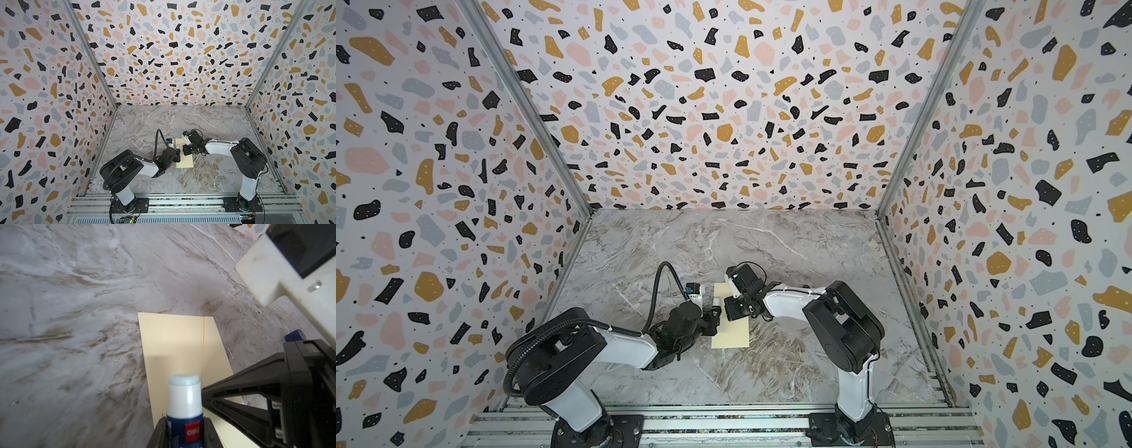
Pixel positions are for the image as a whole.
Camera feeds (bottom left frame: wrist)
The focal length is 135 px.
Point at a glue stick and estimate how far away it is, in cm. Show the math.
Pixel: (183, 401)
Edges: (167, 420), (203, 418)
Span in pixels = √((203 − 167)² + (420 − 418)²) = 36 px
Actual span ≈ 2.2 cm
Depth = focal length × actual span ÷ span in pixels = 135 × 2.2 ÷ 36 = 8.2 cm
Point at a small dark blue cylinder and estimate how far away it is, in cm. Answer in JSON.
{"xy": [294, 335], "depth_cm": 26.6}
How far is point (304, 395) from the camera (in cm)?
7.4
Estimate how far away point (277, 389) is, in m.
0.085
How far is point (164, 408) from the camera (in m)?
0.125
